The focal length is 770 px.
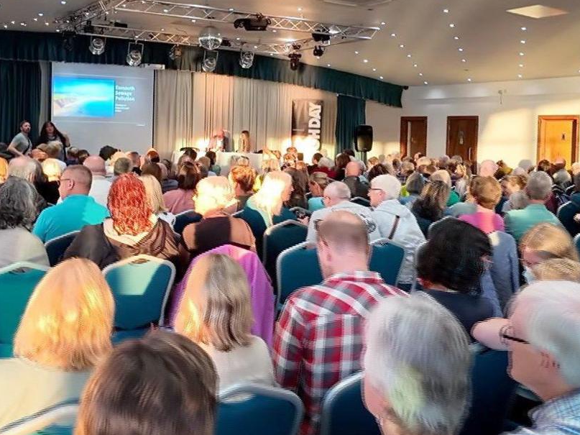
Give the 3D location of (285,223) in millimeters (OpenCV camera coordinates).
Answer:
(-22, 38, 5306)

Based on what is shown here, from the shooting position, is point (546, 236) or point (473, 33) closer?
point (546, 236)

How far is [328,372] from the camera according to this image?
2.41 m

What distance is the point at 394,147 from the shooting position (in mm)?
24558

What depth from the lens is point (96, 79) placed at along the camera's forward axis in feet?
56.9

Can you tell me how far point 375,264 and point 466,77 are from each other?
56.1ft

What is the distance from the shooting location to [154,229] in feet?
13.1

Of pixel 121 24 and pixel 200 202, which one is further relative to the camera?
pixel 121 24

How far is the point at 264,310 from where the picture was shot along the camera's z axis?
12.0 ft

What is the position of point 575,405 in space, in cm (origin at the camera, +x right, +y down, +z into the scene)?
(63, 42, 167)

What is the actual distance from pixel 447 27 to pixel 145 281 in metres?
11.4

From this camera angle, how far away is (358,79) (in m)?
22.1

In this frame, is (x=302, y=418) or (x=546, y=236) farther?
(x=546, y=236)

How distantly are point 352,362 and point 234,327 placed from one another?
1.27 feet

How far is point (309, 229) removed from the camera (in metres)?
5.16

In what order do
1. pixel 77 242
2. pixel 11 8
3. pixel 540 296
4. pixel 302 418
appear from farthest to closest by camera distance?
pixel 11 8, pixel 77 242, pixel 302 418, pixel 540 296

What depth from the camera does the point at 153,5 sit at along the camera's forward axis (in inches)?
510

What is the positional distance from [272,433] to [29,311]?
72 cm

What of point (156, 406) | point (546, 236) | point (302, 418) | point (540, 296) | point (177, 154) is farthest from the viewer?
point (177, 154)

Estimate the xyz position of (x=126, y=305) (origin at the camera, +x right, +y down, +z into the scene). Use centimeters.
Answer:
(-74, 40, 366)

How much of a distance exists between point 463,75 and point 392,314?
19.7 meters

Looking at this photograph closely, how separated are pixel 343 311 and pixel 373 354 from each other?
32.7 inches

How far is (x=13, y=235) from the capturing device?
13.2 feet
